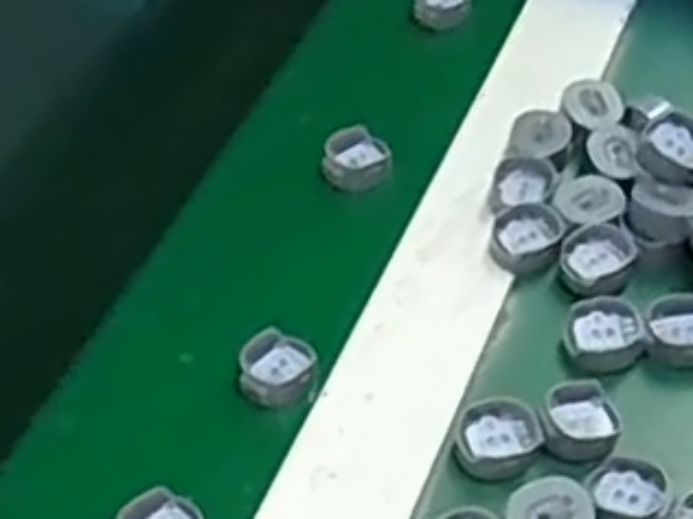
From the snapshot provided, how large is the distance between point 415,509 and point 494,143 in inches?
7.25

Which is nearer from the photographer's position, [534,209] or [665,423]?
[665,423]

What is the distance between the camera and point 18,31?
1.20 meters

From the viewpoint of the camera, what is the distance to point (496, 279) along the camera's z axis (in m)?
0.51

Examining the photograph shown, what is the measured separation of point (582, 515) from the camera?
16.78 inches

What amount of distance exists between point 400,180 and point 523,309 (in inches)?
3.98

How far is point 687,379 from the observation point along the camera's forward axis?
482mm

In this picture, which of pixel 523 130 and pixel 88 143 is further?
pixel 88 143

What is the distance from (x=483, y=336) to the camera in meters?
0.49

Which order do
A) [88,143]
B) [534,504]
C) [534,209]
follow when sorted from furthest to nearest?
1. [88,143]
2. [534,209]
3. [534,504]

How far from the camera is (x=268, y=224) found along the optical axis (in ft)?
1.87

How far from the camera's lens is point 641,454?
0.46 metres

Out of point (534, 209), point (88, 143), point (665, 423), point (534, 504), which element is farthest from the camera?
point (88, 143)

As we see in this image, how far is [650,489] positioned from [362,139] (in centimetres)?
21.2

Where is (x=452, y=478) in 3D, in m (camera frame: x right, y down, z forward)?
(0.036, 0.075, 0.449)

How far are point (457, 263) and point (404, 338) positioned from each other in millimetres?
41

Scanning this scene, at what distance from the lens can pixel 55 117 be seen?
1.22 metres

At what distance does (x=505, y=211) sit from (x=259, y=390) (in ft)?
0.41

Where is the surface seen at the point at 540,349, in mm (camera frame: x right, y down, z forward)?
(71, 33, 486)

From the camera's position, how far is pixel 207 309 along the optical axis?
550 mm

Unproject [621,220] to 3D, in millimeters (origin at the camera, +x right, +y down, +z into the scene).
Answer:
(108, -16, 518)

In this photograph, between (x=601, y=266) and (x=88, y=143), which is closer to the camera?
(x=601, y=266)

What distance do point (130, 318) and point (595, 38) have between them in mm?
250
